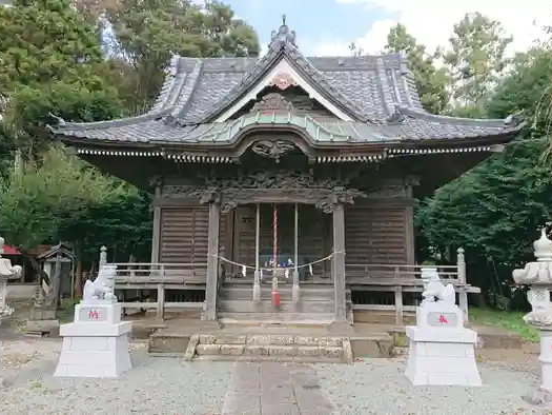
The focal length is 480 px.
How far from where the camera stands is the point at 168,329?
9633mm

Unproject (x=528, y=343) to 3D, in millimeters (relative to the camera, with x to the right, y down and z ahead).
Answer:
(5664, 3055, 10738)

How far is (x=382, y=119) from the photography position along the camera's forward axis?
12.3 meters

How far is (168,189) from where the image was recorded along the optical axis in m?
12.1

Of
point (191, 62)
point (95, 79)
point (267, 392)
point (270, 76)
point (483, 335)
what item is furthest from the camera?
point (95, 79)

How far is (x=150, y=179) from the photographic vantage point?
39.7 ft

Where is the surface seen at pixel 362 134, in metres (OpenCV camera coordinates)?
(1.98, -1.68, 10.99)

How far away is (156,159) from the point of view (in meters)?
11.3

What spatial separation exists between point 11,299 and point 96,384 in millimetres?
19594

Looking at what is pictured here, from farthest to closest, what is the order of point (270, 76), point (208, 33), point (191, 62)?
point (208, 33) > point (191, 62) > point (270, 76)

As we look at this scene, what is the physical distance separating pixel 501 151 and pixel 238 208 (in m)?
6.32

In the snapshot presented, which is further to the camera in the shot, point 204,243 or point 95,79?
point 95,79

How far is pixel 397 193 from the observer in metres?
11.8

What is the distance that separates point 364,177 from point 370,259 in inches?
81.0

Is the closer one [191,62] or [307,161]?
[307,161]

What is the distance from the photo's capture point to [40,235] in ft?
54.1

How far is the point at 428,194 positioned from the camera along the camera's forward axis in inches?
565

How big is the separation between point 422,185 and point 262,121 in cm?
546

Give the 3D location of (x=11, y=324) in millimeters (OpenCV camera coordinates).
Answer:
(-7333, 3245, 13299)

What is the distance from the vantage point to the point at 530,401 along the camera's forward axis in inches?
234

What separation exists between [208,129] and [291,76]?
242 centimetres

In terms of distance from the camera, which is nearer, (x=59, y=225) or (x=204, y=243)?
(x=204, y=243)

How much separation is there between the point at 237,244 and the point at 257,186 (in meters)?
2.20
